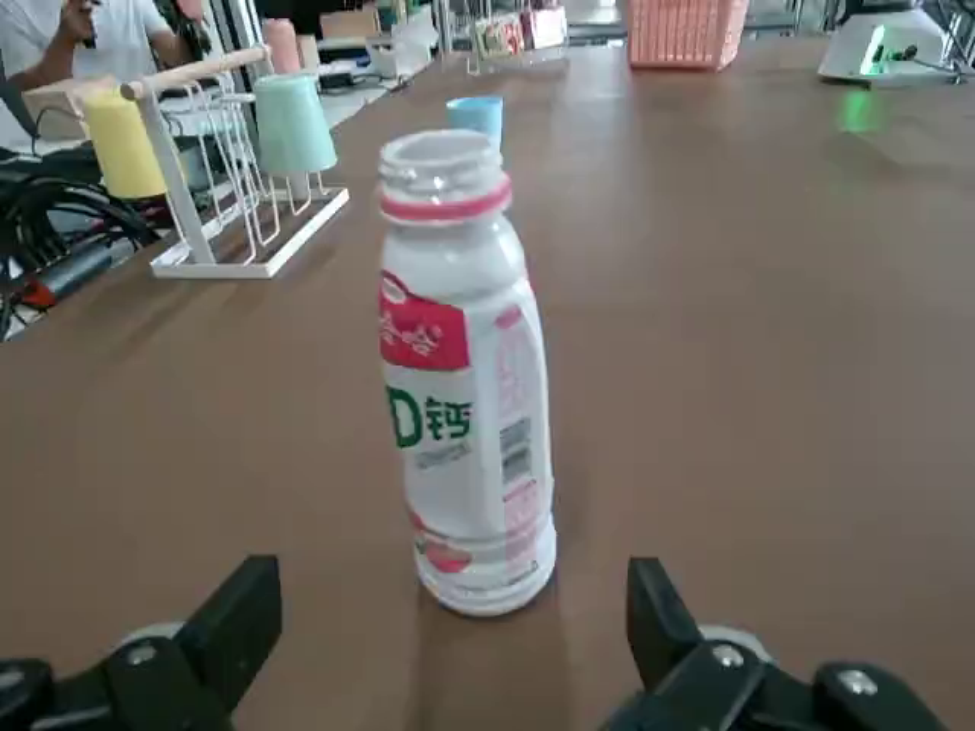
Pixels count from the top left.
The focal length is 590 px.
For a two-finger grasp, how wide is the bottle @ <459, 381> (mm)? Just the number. 57
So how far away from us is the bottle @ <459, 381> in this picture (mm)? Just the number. 196
